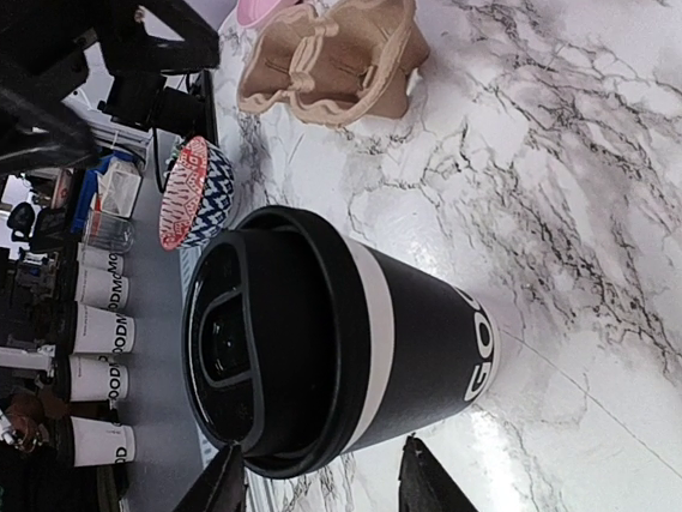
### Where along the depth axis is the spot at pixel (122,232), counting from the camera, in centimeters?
about 75.6 cm

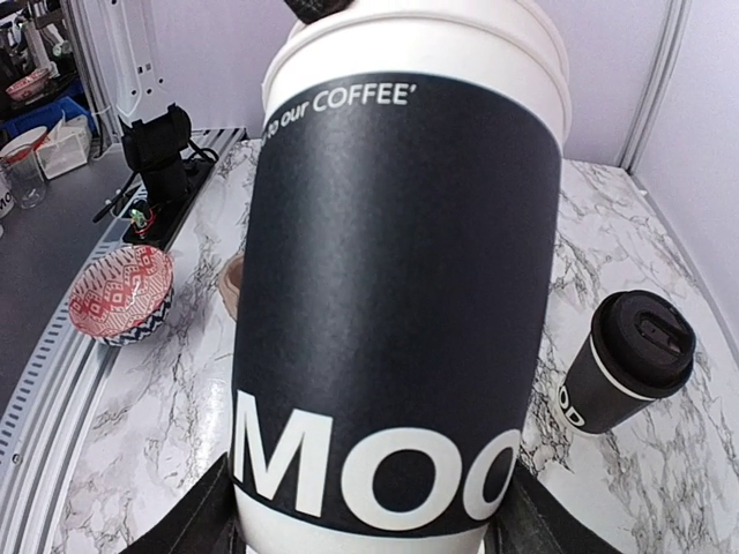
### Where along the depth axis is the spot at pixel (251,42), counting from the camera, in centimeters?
about 56.5 cm

